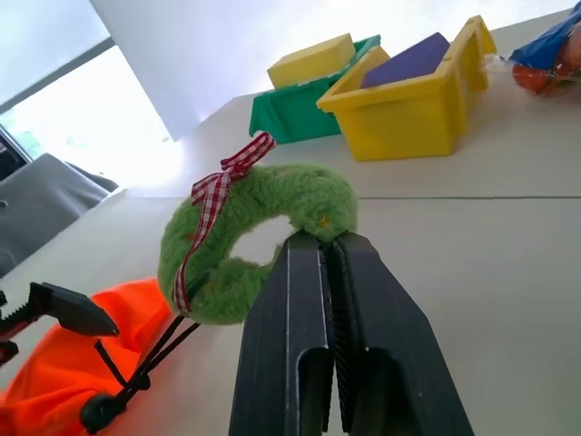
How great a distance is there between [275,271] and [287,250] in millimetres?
11

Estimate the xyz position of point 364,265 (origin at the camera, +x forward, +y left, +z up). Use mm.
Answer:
(74, -16, -10)

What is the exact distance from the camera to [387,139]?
1.152 feet

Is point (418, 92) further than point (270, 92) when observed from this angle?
No

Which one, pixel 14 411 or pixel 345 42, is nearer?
pixel 14 411

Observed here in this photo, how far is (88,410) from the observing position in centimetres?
22.2

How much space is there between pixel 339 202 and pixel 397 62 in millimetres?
296

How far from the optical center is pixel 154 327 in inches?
11.41

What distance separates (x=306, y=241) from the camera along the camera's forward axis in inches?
3.65

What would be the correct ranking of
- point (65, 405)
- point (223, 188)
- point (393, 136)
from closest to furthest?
1. point (223, 188)
2. point (65, 405)
3. point (393, 136)

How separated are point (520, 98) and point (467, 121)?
2.06 inches

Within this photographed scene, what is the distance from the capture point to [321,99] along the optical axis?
355 millimetres

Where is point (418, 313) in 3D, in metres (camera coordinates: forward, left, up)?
(0.065, -0.024, -0.018)

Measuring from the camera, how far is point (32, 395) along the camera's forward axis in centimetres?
23.5

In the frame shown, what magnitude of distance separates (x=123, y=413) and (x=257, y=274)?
0.21 m

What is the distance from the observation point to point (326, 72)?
0.44 meters

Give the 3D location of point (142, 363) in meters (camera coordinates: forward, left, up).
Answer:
(0.263, 0.106, -0.108)

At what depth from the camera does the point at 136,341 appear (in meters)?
0.27

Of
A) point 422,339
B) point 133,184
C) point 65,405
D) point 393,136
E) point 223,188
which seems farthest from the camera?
point 133,184

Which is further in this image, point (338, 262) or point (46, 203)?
point (46, 203)

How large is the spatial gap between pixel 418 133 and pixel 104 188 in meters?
0.95

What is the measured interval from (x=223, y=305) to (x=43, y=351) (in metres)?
0.21

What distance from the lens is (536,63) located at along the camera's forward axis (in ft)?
1.06
